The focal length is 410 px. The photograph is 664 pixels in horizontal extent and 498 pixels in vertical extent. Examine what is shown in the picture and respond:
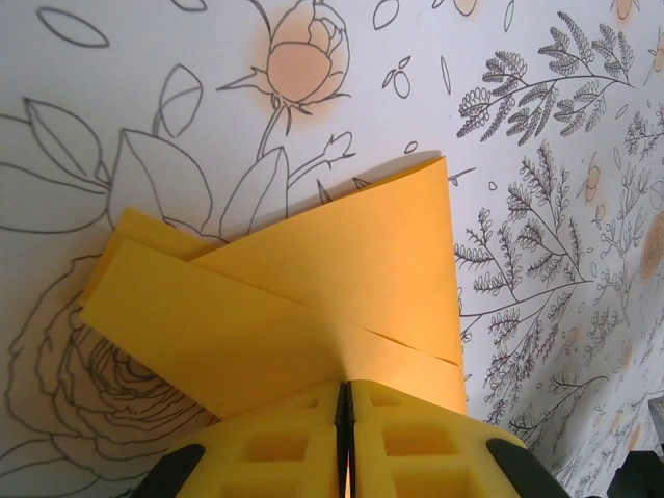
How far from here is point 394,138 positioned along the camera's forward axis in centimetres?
8.8

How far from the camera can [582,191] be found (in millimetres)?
150

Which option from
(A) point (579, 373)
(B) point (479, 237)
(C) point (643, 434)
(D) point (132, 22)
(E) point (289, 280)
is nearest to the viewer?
(D) point (132, 22)

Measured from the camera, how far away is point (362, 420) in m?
0.070

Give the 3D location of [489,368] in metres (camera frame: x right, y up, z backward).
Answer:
(0.053, -0.040, -0.136)

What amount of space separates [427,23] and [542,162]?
6.6cm

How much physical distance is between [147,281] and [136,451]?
0.030 m

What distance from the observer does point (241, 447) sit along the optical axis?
6.4 cm

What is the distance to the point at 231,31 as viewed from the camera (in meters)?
0.062

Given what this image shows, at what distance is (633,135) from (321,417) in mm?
180

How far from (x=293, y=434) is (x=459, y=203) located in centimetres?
7.0

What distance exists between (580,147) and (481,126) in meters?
0.061

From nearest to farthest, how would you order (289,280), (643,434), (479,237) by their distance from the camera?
(289,280) → (479,237) → (643,434)

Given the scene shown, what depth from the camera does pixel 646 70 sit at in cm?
16.2

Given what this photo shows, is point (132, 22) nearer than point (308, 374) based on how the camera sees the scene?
Yes

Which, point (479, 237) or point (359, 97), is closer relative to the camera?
point (359, 97)

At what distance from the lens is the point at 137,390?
0.066 metres

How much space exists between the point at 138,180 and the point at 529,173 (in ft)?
0.366

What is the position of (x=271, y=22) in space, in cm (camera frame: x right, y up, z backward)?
(-1.0, 3.7, -6.6)

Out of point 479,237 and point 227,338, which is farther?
point 479,237

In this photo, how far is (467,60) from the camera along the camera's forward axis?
0.096 metres

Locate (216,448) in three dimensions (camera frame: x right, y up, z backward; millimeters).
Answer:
(-18, -31, -63)

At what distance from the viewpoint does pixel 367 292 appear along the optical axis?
0.294 feet
